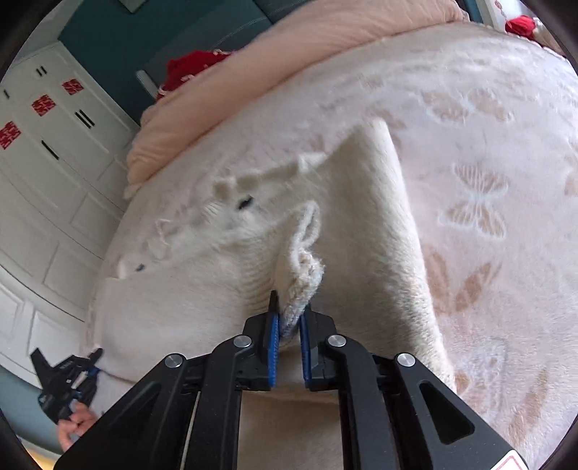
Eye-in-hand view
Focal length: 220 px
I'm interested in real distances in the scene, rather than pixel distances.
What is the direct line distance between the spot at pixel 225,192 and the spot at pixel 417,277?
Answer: 263 millimeters.
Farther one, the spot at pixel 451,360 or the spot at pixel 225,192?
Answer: The spot at pixel 225,192.
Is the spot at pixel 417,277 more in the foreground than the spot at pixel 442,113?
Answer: Yes.
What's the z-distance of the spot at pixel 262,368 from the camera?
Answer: 71 millimeters.
